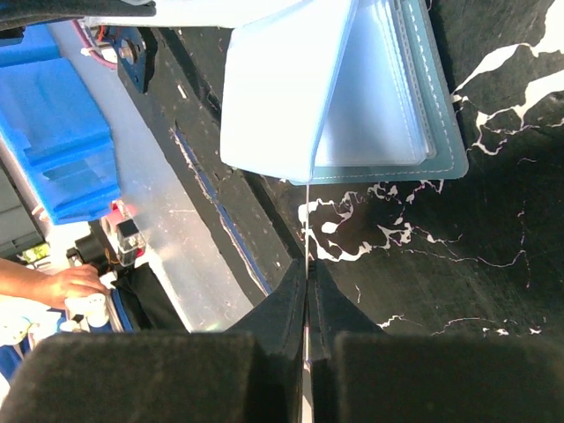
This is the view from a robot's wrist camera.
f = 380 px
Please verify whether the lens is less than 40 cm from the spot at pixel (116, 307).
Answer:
no
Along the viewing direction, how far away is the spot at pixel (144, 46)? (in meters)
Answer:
Estimated at 0.299 m.
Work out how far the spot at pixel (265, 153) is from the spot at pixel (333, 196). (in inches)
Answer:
Best guess: 2.3 in.
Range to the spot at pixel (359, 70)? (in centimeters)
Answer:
I'd estimate 12.7 cm.
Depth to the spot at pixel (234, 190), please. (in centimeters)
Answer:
Roughly 29.4 cm from the viewpoint.
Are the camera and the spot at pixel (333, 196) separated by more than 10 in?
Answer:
no
